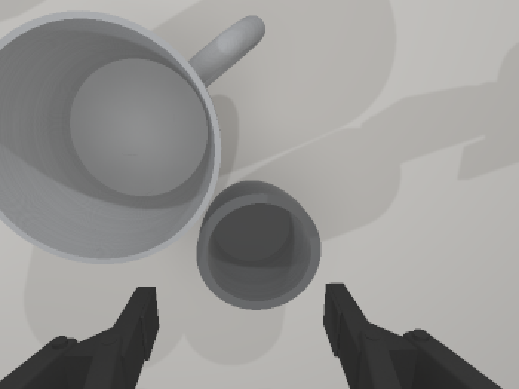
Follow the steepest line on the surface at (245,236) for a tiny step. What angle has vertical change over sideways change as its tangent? 0°.
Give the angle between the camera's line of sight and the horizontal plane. 75°.
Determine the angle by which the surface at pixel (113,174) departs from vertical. 90°.
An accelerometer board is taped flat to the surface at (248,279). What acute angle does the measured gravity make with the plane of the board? 4°.
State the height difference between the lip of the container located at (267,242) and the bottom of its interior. 4.3cm.
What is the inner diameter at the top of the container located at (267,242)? 5.1cm.
